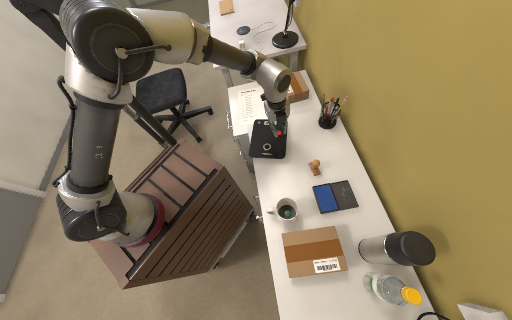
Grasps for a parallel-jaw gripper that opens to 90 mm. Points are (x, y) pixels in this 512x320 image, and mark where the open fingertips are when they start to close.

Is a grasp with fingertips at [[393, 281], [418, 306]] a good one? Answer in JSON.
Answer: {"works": true}

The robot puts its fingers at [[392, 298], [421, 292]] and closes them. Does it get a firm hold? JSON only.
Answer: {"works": true}

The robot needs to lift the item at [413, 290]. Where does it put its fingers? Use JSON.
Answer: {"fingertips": [[405, 281], [406, 307]]}

